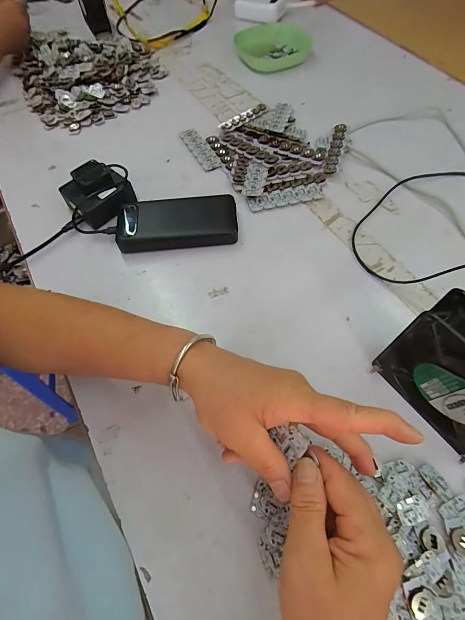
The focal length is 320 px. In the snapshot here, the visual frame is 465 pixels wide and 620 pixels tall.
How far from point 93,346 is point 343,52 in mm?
806

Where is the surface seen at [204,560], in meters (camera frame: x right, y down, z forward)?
(-0.024, 0.210, 0.271)

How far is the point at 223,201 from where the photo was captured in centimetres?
43.5

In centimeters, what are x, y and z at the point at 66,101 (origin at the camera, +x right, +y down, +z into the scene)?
(-29.5, -37.0, 57.6)

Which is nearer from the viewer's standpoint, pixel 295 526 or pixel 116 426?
pixel 295 526

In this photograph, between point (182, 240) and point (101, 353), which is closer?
point (101, 353)

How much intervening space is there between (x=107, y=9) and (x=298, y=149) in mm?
665

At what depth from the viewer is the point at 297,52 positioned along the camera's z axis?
66.4 cm

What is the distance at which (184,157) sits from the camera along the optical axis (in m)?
0.522

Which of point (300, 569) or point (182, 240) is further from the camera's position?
point (182, 240)

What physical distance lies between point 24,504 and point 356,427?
21.8 centimetres

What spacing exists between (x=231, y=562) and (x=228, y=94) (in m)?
0.710

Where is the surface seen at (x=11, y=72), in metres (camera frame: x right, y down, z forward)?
(-0.439, -0.471, 0.645)

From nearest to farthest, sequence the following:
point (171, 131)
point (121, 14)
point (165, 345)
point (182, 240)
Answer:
point (165, 345)
point (182, 240)
point (171, 131)
point (121, 14)

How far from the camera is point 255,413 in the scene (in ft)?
0.696

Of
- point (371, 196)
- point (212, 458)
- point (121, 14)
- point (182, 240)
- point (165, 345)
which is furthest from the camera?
point (121, 14)

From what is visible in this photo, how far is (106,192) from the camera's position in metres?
0.431

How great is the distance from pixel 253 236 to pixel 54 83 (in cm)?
51.9

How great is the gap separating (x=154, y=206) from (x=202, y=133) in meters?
0.195

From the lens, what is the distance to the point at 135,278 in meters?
0.410

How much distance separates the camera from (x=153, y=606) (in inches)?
10.09

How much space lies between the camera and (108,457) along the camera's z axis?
0.311m

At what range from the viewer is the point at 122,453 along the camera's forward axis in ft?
1.024
